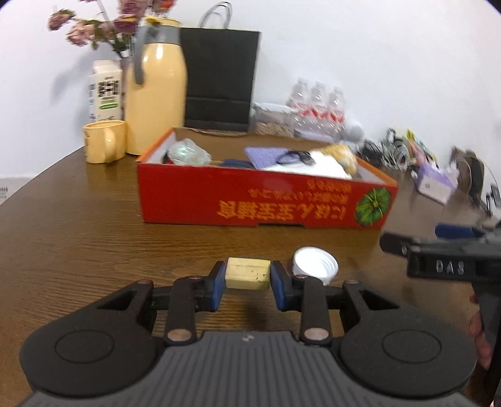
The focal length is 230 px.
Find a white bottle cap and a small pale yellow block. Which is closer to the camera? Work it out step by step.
White bottle cap: at (315, 263), depth ≈ 19.8 cm
Small pale yellow block: at (248, 273), depth ≈ 14.0 cm
Depths: 14.0 < 19.8
Closer: small pale yellow block
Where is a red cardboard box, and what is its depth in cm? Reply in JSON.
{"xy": [266, 203], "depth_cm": 25.2}
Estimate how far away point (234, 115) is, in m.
0.58
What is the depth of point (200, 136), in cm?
42.0
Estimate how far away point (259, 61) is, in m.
0.61
